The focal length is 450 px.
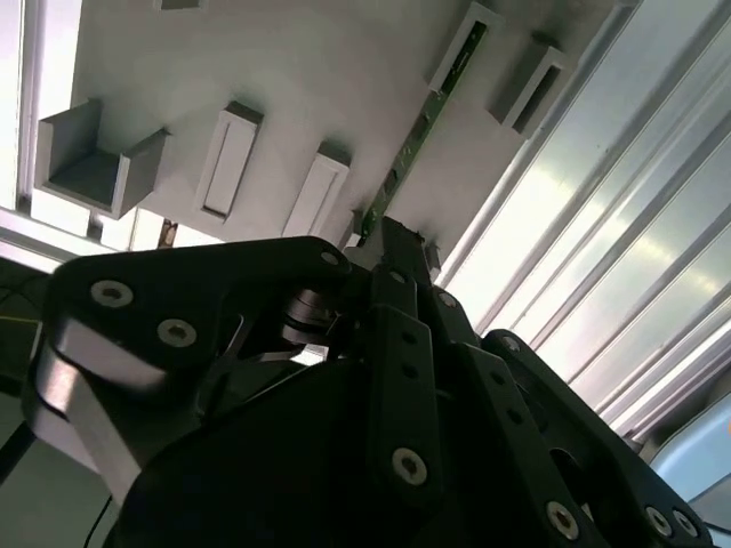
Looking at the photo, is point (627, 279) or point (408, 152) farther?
point (627, 279)

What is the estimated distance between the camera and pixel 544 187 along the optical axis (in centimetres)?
24.1

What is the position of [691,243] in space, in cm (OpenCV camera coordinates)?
(18.8, -1.5, 25.6)

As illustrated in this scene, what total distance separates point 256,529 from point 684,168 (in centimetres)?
26.8

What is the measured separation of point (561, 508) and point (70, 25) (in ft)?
0.85

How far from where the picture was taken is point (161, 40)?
201 mm

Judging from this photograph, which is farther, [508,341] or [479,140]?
[479,140]

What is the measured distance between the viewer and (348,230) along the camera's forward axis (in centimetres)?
24.0

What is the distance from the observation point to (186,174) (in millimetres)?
234

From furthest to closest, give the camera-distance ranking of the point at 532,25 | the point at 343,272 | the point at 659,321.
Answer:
the point at 659,321 > the point at 532,25 > the point at 343,272

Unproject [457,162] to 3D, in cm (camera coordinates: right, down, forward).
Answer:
(4.7, -5.4, 22.8)

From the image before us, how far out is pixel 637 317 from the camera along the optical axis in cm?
28.6

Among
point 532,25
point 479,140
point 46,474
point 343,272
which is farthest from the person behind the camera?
point 46,474

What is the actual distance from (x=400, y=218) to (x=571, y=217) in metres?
0.10

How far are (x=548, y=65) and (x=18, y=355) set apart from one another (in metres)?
1.76

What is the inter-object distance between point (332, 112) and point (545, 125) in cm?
10.5

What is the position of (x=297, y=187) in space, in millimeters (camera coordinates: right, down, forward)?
(-35, -43, 236)

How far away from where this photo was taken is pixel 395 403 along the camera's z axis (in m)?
0.07

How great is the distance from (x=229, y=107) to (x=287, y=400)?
172 mm

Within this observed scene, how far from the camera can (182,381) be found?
7.0cm

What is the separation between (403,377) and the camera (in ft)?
0.27

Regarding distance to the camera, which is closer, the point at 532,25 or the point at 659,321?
the point at 532,25

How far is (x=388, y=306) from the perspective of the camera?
10.2cm
